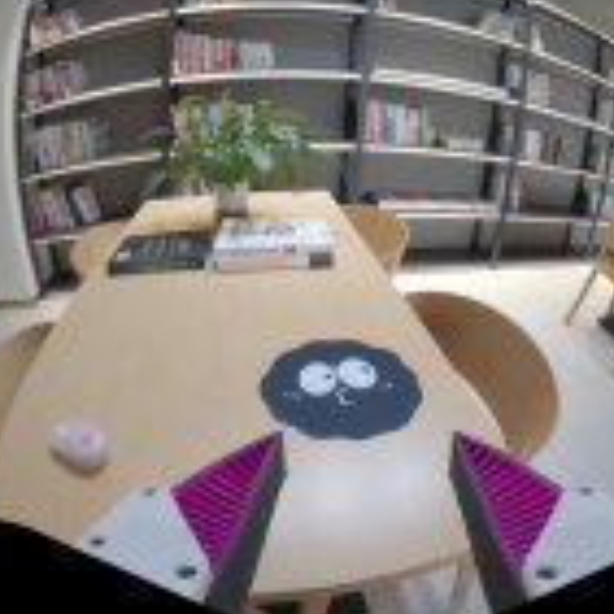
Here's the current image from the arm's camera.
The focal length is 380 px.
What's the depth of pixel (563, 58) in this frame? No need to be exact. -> About 1983 millimetres
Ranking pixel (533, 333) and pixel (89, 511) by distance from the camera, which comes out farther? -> Pixel (533, 333)
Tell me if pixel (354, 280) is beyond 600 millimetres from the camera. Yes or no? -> Yes
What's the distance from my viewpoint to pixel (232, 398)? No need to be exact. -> About 503 millimetres
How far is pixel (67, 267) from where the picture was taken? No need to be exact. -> About 2524 millimetres
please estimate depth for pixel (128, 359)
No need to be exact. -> About 565 millimetres
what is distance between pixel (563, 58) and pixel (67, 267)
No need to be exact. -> About 4228 millimetres
